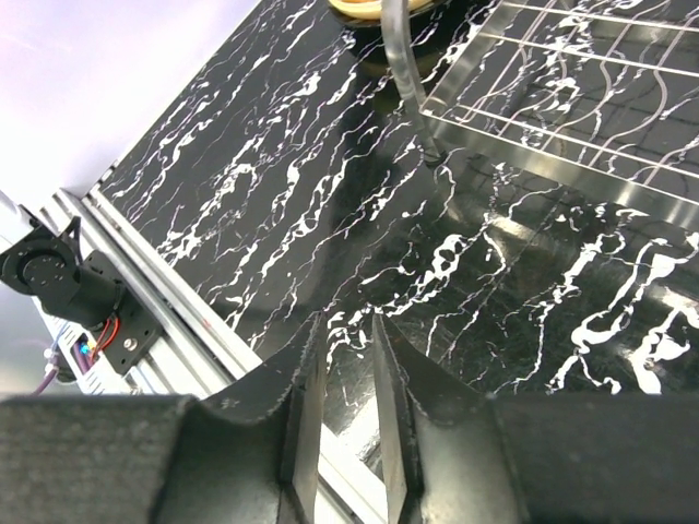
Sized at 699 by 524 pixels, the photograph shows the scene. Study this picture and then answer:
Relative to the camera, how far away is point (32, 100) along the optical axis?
2.054 ft

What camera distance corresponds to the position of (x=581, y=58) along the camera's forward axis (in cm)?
41.0

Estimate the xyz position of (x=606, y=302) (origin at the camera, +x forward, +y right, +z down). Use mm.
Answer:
(315, 188, 27)

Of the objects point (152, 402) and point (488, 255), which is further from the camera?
point (488, 255)

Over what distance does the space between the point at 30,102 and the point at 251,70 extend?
33.2cm

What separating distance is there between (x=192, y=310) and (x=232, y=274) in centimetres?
6.0

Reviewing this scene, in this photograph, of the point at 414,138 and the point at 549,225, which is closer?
the point at 549,225

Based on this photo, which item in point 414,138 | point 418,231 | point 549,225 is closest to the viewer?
point 549,225

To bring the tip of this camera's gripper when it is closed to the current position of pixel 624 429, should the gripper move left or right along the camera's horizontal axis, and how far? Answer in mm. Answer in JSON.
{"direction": "right", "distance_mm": 22}

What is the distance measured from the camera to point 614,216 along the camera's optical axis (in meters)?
0.338

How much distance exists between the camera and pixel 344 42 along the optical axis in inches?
22.24

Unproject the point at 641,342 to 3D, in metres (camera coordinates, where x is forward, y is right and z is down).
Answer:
(0.296, 0.201, 0.053)

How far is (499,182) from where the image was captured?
1.279 feet

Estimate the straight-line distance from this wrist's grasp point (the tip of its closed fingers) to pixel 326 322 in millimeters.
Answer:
257

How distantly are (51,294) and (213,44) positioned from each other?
0.482 m

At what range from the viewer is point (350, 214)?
0.443 metres

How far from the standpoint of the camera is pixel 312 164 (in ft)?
1.623

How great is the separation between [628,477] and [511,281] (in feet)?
1.109

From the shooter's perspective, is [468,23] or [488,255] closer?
[488,255]

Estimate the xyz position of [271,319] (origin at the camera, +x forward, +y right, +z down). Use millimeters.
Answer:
(428, -83, 53)

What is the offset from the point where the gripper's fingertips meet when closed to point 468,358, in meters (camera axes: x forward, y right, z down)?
(0.189, 0.092, 0.053)

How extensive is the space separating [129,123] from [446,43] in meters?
0.532

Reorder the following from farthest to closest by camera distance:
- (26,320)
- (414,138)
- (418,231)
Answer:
(26,320)
(414,138)
(418,231)

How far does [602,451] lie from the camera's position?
0.101 feet

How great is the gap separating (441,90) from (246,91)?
0.298 metres

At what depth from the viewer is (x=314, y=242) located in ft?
1.466

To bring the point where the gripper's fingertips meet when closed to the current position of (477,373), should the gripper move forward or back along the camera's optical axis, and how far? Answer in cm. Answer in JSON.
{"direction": "forward", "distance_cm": 18.1}
